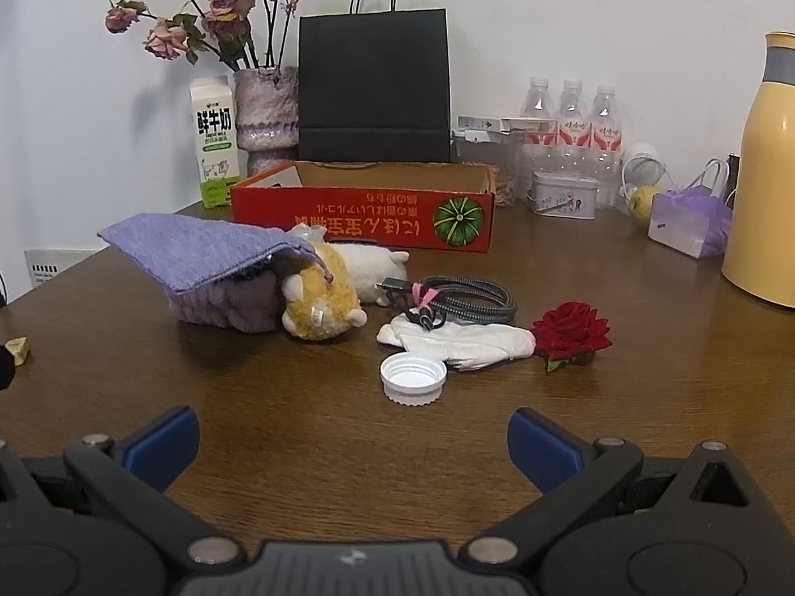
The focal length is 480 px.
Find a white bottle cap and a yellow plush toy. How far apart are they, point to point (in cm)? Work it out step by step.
White bottle cap: pixel (412, 378), depth ≈ 28.6 cm
Yellow plush toy: pixel (323, 309), depth ≈ 33.4 cm
Offset across the image ≈ 7.0 cm
Depth offset = 33.4 - 28.6 = 4.8 cm
Distance = √(offset across the image² + depth offset²) = √(7.0² + 4.8²) = 8.5 cm
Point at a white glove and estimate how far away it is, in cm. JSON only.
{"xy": [469, 346], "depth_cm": 31.8}
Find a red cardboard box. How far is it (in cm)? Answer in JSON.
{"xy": [394, 205], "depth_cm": 54.2}
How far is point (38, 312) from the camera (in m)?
0.431
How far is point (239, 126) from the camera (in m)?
0.781
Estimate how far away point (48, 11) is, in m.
0.884
